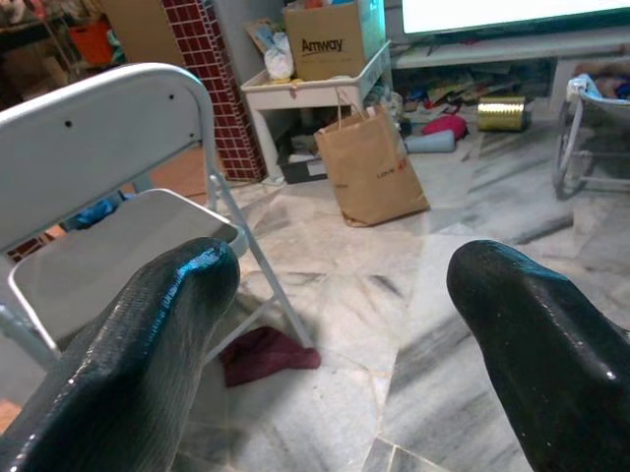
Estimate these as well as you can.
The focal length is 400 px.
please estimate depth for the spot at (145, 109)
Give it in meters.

roughly 0.560 meters

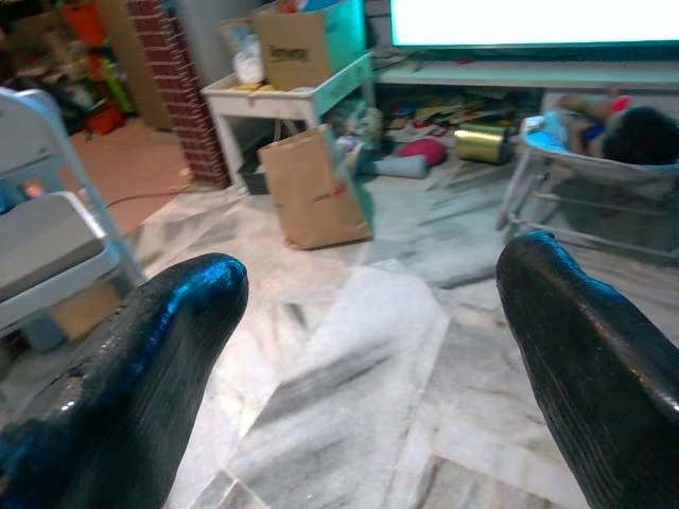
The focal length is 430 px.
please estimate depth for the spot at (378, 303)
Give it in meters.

roughly 1.169 meters

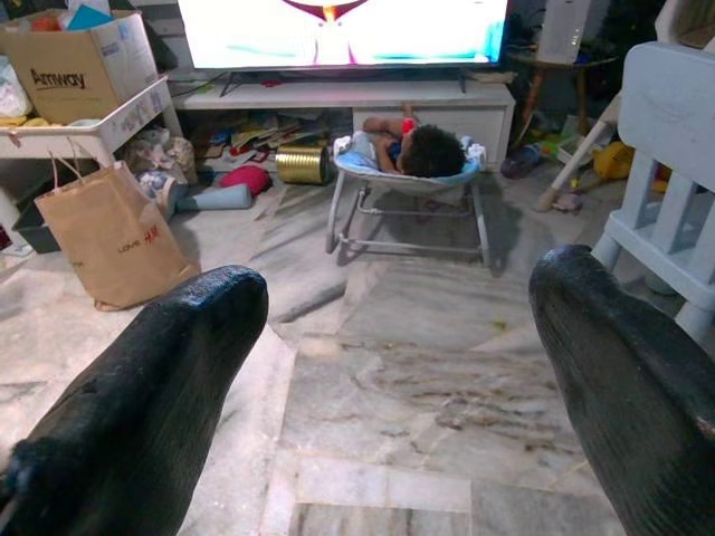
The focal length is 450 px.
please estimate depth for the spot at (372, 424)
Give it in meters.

roughly 0.947 meters

